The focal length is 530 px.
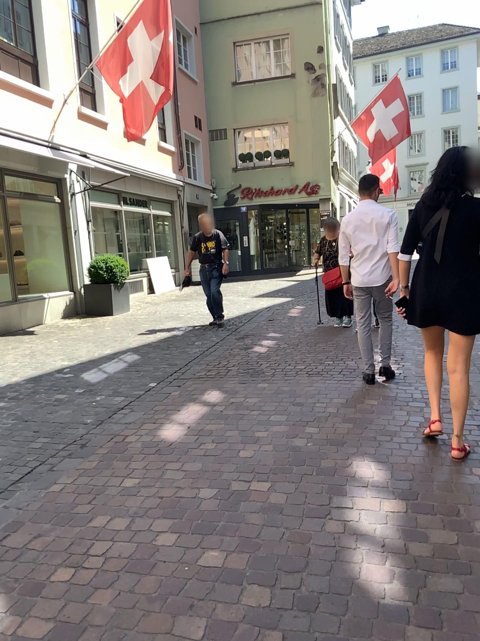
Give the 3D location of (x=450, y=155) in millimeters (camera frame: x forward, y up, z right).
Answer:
(2799, 855, 1096)

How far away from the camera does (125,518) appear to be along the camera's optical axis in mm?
2590

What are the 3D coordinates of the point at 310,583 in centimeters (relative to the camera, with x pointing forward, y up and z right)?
(202, -100, 26)

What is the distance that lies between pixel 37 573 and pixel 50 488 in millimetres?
818

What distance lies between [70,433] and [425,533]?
2559 millimetres

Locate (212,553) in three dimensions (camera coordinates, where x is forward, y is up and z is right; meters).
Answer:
(2.25, -0.99, -0.12)

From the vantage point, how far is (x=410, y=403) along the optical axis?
405cm

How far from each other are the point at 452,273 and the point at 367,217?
166 cm

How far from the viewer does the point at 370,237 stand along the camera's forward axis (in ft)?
14.5

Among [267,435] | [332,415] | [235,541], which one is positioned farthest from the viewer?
[332,415]

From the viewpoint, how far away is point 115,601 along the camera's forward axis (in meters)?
1.99

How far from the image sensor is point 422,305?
3.02 m

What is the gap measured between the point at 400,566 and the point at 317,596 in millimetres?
385

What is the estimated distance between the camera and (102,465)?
3.24 metres

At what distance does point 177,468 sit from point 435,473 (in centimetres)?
144

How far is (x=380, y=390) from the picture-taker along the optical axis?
14.4ft

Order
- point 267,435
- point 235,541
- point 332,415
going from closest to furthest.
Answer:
point 235,541
point 267,435
point 332,415

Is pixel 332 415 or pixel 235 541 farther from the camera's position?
pixel 332 415

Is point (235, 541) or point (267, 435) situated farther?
point (267, 435)

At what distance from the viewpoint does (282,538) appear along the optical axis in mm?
2330

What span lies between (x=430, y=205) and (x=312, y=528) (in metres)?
1.79

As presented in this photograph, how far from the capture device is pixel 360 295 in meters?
4.58
